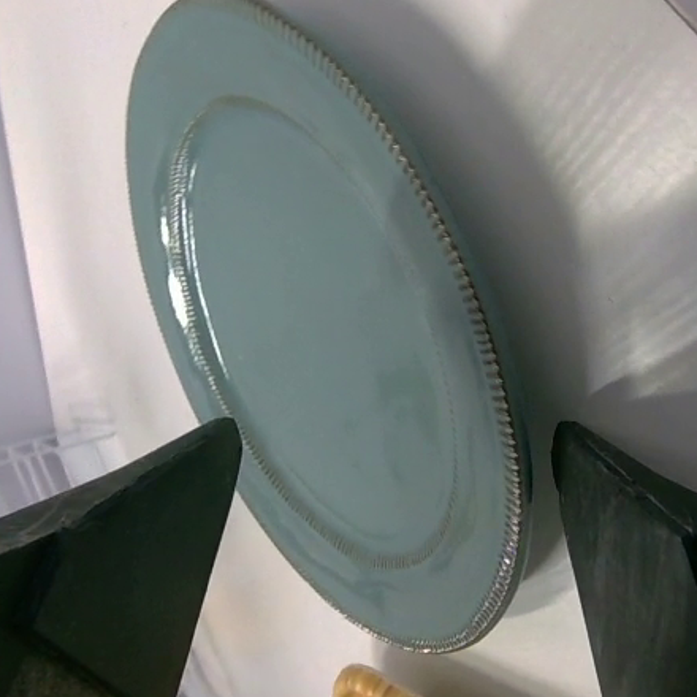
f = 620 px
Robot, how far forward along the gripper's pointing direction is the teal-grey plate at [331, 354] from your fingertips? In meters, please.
0.044 meters
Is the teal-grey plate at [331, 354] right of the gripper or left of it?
Left
